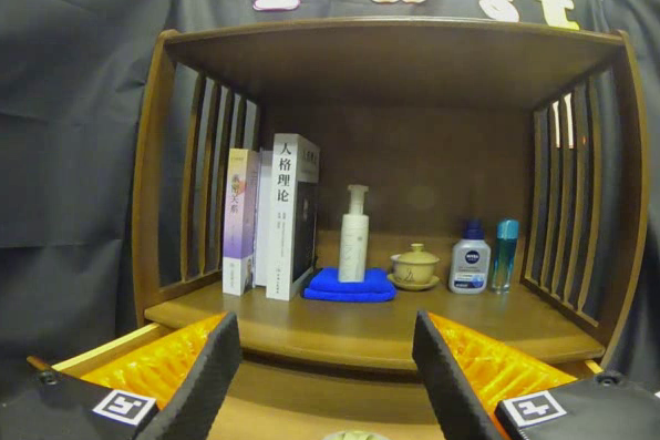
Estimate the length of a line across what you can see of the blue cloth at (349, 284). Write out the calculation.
Physical size ≈ 12.2 cm
Opposite edges: (309, 284), (393, 286)
Size in the image = sqrt((393 - 309)^2 + (286 - 284)^2) = 84 px
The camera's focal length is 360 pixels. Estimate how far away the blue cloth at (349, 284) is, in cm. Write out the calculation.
Distance = focal length * physical size / size in the image = 360 * 12.2 / 84 = 52.3 cm
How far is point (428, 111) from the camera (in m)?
0.661
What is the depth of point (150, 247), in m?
0.381
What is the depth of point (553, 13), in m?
1.182
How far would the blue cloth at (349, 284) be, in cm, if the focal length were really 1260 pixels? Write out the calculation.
Distance = focal length * physical size / size in the image = 1260 * 12.2 / 84 = 183.0 cm
